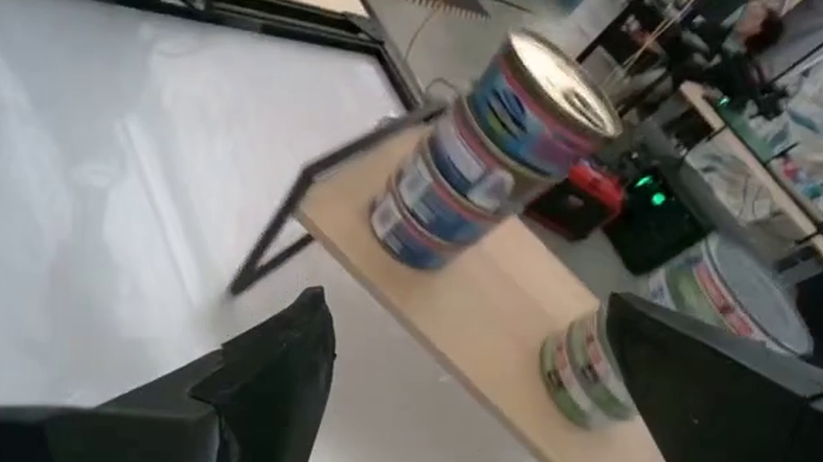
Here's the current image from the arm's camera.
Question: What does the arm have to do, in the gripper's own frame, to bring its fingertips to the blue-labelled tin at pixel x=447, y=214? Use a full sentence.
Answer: The gripper should go 0.3 centimetres left, 3.9 centimetres down and 18.9 centimetres forward.

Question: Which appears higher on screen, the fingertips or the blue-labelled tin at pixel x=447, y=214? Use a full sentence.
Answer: The blue-labelled tin at pixel x=447, y=214 is higher in the picture.

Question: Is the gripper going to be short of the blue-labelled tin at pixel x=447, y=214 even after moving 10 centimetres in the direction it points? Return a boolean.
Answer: True

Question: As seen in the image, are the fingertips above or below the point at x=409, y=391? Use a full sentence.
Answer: In the image, the fingertips are above the point at x=409, y=391.

